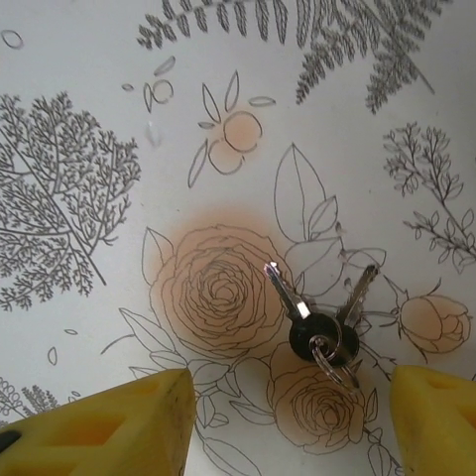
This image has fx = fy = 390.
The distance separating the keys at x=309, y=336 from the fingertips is 1.5 centimeters.
